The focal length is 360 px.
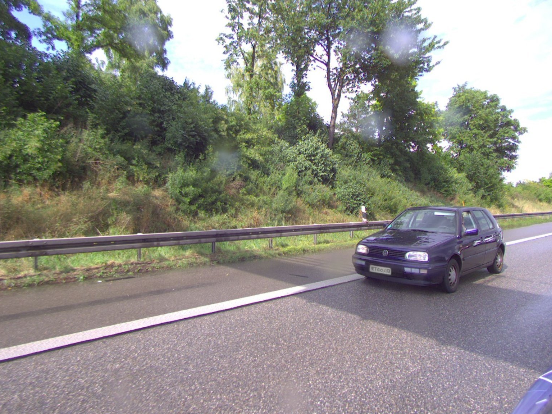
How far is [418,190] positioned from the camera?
26.3 m

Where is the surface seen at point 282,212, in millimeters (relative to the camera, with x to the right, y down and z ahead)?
(269, 197, 14674)

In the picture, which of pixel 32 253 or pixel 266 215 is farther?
pixel 266 215

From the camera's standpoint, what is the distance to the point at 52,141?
419 inches

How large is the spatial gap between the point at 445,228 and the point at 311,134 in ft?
45.9

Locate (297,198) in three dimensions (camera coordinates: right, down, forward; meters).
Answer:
(0.98, -0.37, 16.51)

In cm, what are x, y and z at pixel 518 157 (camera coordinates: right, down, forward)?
(2492, -496, 3761)

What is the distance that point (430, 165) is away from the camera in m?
29.5

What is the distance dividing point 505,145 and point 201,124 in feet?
108

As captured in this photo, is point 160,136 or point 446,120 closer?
point 160,136

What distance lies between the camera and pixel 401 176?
82.9 ft

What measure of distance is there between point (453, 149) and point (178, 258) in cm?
3302

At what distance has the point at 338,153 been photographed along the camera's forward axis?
22365 millimetres

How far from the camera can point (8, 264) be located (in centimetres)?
728

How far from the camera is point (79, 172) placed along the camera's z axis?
1142cm

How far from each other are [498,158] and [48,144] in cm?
3866

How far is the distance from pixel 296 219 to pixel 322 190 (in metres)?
3.00

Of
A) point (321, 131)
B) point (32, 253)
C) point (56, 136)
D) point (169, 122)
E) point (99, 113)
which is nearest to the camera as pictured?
point (32, 253)

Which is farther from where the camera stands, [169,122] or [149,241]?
[169,122]

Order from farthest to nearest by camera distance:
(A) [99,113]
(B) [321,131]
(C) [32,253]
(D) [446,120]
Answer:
(D) [446,120]
(B) [321,131]
(A) [99,113]
(C) [32,253]

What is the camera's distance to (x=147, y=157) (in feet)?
41.9

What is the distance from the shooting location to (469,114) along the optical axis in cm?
3427

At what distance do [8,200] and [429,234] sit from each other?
9776 mm
